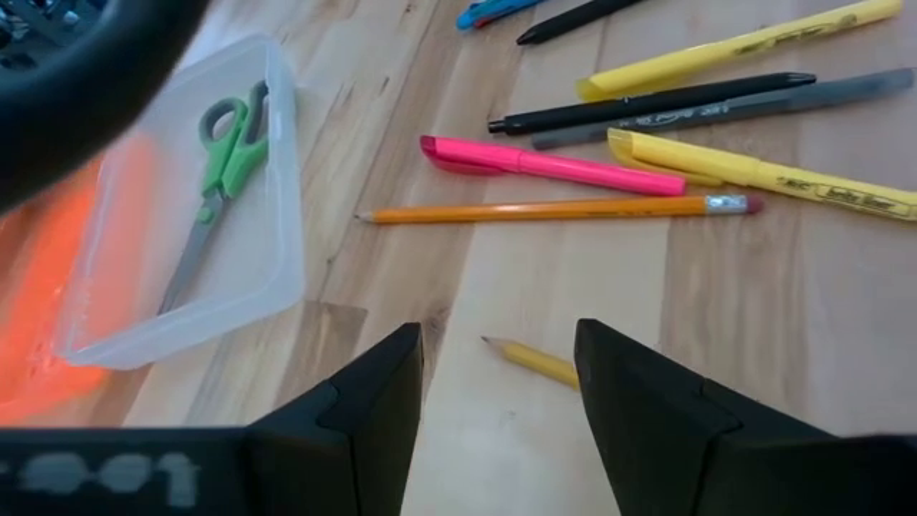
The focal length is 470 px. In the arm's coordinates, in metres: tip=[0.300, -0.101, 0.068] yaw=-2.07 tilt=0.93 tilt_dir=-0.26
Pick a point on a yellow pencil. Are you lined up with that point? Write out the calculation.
Yellow pencil: at (535, 361)
Where the gripper would land, going straight down: (552, 419)
Gap right in the picture ≈ -0.004 m
Gap up in the picture ≈ 0.023 m
Picture right, in the arm's axes = (cos(yaw), sin(yaw)) = (cos(-2.07), sin(-2.07)) = (-0.479, -0.878)
Picture up, in the arm's axes = (-sin(yaw), cos(yaw)) = (0.878, -0.479)
Move = gap right × picture right + gap up × picture up = -0.004 × (-0.479, -0.878) + 0.023 × (0.878, -0.479) = (0.022, -0.008) m
Goal = tip + move = (0.300, -0.101) + (0.022, -0.008) = (0.322, -0.109) m
Length of the move = √(0.022² + (-0.008)²) = 0.023 m
Lined up (within 0.02 m)? 0.023 ≥ 0.02, so no
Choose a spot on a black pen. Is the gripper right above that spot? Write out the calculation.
Black pen: at (652, 105)
Where the gripper would land, going straight down: (552, 419)
Gap right in the picture ≈ 0.062 m
Gap up in the picture ≈ 0.135 m
Picture right, in the arm's axes = (cos(yaw), sin(yaw)) = (cos(-2.07), sin(-2.07)) = (-0.479, -0.878)
Picture up, in the arm's axes = (-sin(yaw), cos(yaw)) = (0.878, -0.479)
Move = gap right × picture right + gap up × picture up = 0.062 × (-0.479, -0.878) + 0.135 × (0.878, -0.479) = (0.089, -0.119) m
Goal = tip + move = (0.300, -0.101) + (0.089, -0.119) = (0.389, -0.220) m
Length of the move = √(0.089² + (-0.119)²) = 0.149 m
Lined up (within 0.02 m)? 0.149 ≥ 0.02, so no
